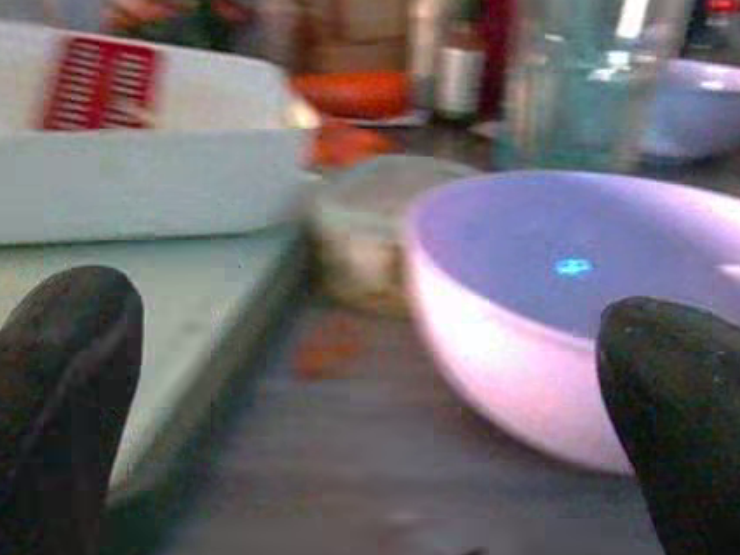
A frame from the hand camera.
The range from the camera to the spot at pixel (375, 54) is 0.617 m.
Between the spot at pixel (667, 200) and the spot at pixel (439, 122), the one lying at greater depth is the spot at pixel (439, 122).
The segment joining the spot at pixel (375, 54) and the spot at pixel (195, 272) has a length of 0.386 m.
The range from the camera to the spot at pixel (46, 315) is 0.079 m.
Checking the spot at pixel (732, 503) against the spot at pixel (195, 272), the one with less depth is the spot at pixel (732, 503).
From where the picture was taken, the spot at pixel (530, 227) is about 0.267 m away.
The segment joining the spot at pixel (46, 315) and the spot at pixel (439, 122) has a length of 0.558 m.
